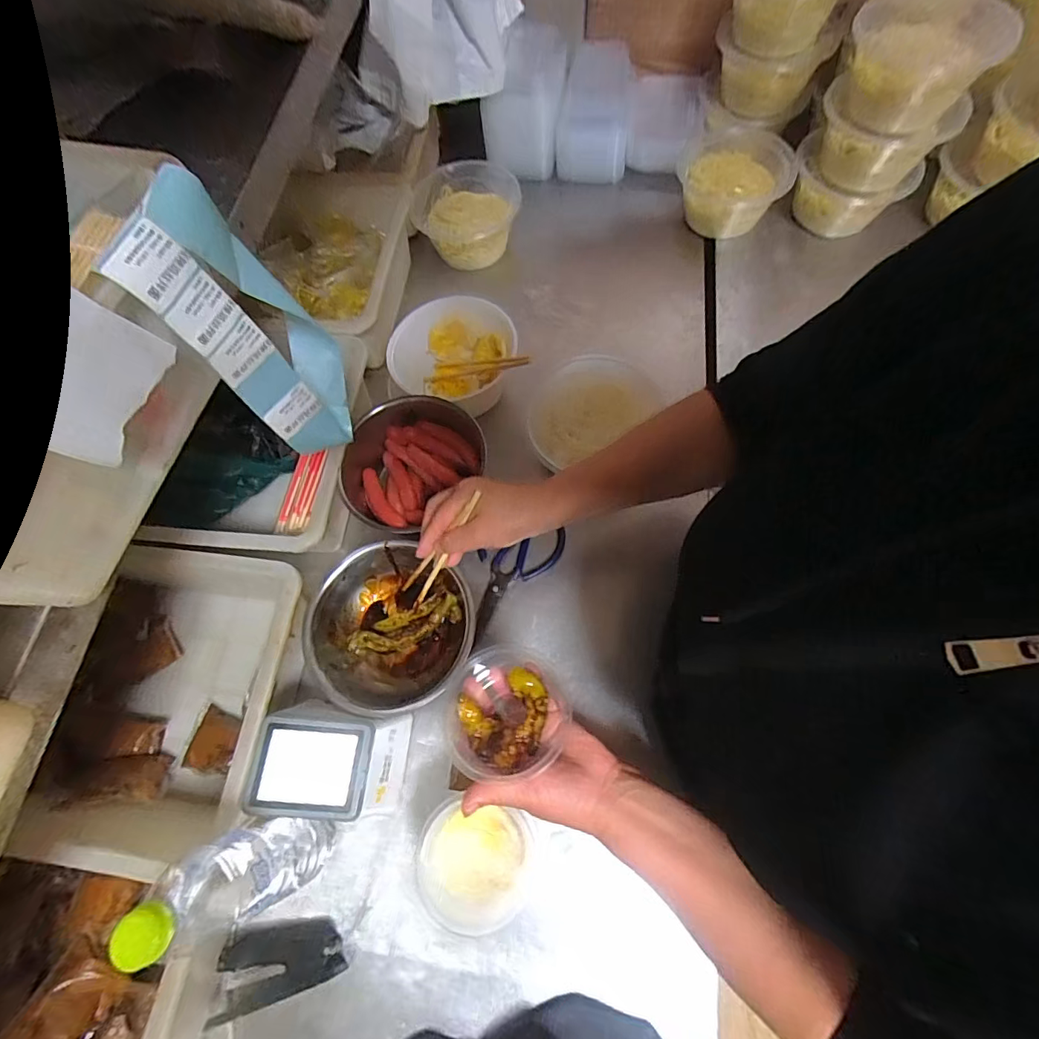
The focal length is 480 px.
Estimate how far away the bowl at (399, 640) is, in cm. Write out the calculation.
Endpoints: (387, 540), (387, 717)
True size: about 19.9 cm
Size in the image = 717 - 540 = 177 px
Distance = focal length * true size / size in the image = 480 * 19.9 / 177 = 54.0 cm
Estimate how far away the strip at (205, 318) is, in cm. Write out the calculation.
Endpoints: (124, 226), (352, 435)
True size: about 22.3 cm
Size in the image = sqrt((352 - 124)^2 + (435 - 226)^2) = 309 px
Distance = focal length * true size / size in the image = 480 * 22.3 / 309 = 34.6 cm
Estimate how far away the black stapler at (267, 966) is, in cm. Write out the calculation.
Endpoints: (204, 1025), (348, 964)
True size: about 15.1 cm
Size in the image = sqrt((348 - 204)^2 + (1025 - 964)^2) = 156 px
Distance = focal length * true size / size in the image = 480 * 15.1 / 156 = 46.5 cm
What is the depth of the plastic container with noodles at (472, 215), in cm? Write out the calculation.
Endpoints: (467, 160), (467, 271)
True size: about 17.7 cm
Size in the image = 271 - 160 = 111 px
Distance = focal length * true size / size in the image = 480 * 17.7 / 111 = 76.5 cm
